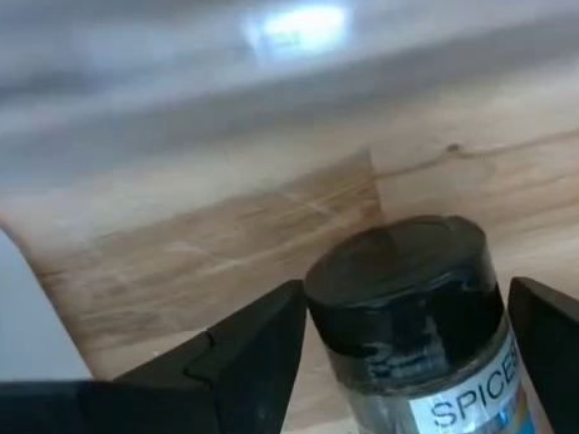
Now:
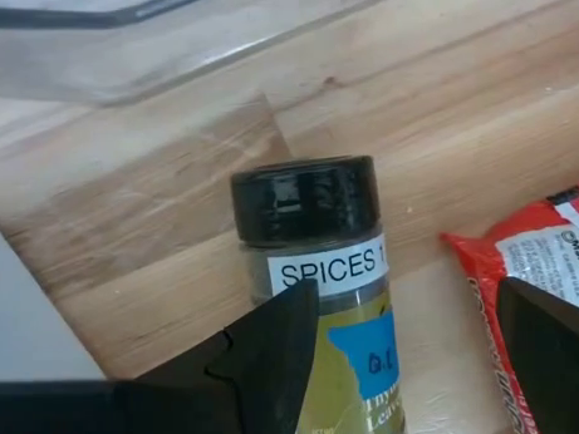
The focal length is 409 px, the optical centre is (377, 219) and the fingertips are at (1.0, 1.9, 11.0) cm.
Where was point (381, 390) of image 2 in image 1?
out of view
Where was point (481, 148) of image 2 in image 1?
out of view
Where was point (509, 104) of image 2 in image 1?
out of view
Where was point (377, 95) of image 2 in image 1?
[508, 174]
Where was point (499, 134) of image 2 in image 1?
out of view
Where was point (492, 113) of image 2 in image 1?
out of view
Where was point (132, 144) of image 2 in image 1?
[197, 189]
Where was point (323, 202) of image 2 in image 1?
[431, 338]
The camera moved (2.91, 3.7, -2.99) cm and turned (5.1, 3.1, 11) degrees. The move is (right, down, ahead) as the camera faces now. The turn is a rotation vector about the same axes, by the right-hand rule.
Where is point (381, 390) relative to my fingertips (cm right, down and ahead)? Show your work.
In image 1: out of view, so can't triangulate
Depth ≈ 12.5 cm
Right of the camera = (x - centre x) * depth / focal length = (381 - 377) * 12.5 / 409 = 0.1 cm
Down from the camera = (y - centre y) * depth / focal length = (390 - 219) * 12.5 / 409 = 5.2 cm
Offset = (right, down, depth) - fingertips = (0.1, 5.2, 12.5) - (1.0, 1.9, 11.0) = (-0.9, 3.3, 1.5) cm
Is that point where the fingertips would close? no
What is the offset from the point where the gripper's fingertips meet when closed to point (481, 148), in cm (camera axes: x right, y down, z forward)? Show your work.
In image 1: out of view, so can't triangulate
Depth ≈ 16.2 cm
Right of the camera = (x - centre x) * depth / focal length = (481 - 377) * 16.2 / 409 = 4.1 cm
Down from the camera = (y - centre y) * depth / focal length = (148 - 219) * 16.2 / 409 = -2.8 cm
Offset = (right, down, depth) - fingertips = (4.1, -2.8, 16.2) - (1.0, 1.9, 11.0) = (3.1, -4.7, 5.2) cm
Is that point where the fingertips would close? no
